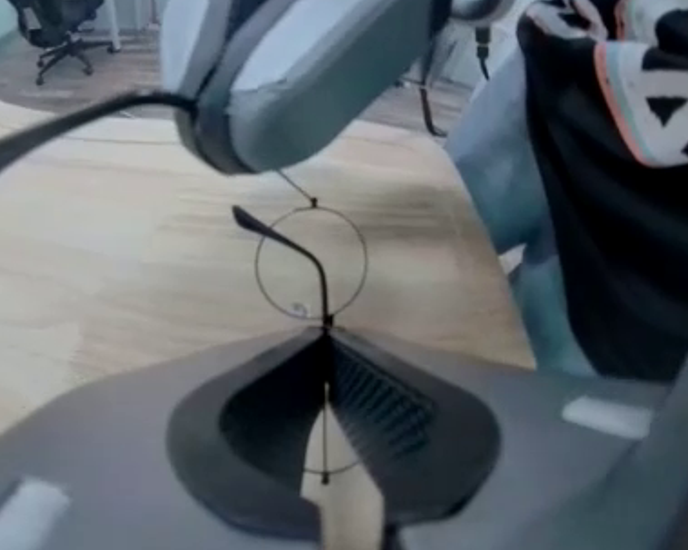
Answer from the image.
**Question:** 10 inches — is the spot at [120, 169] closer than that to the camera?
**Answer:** yes

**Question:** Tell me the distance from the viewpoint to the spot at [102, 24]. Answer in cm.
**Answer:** around 121.2 centimetres

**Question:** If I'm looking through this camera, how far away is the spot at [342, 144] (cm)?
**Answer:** around 21.4 centimetres

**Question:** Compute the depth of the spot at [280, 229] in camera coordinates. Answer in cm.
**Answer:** around 16.4 centimetres

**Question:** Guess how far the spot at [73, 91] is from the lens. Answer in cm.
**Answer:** around 102.1 centimetres

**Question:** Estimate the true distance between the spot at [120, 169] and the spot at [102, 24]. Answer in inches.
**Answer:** around 120.2 inches

